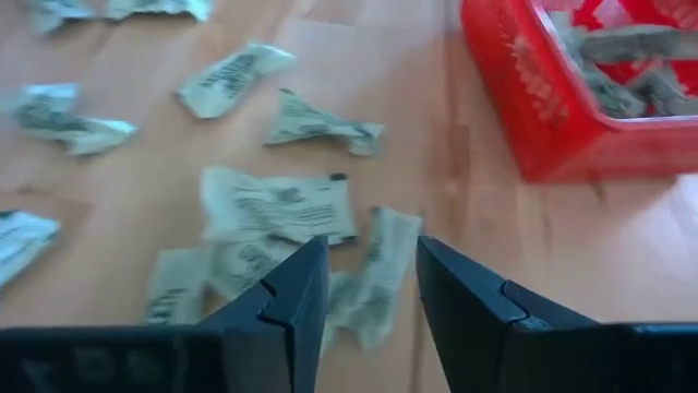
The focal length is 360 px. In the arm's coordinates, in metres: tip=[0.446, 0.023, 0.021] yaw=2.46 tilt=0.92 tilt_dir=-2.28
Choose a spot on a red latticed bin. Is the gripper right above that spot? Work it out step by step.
Red latticed bin: at (573, 145)
Spot straight below the gripper: (373, 279)
Gap right in the image ≈ 0.071 m
Gap up in the image ≈ 0.040 m
Image right, in the arm's axes = (cos(yaw), sin(yaw)) = (cos(2.46), sin(2.46)) = (-0.777, 0.630)
Image up, in the arm's axes = (-sin(yaw), cos(yaw)) = (-0.630, -0.777)
Move = gap right * image right + gap up * image up = 0.071 * (-0.777, 0.630) + 0.040 * (-0.630, -0.777) = (-0.080, 0.014) m
Goal = tip + move = (0.446, 0.023) + (-0.080, 0.014) = (0.366, 0.037) m
Length of the move = sqrt((-0.080)^2 + 0.014^2) = 0.081 m
Lined up (within 0.02 m)? 0.081 >= 0.02, so no
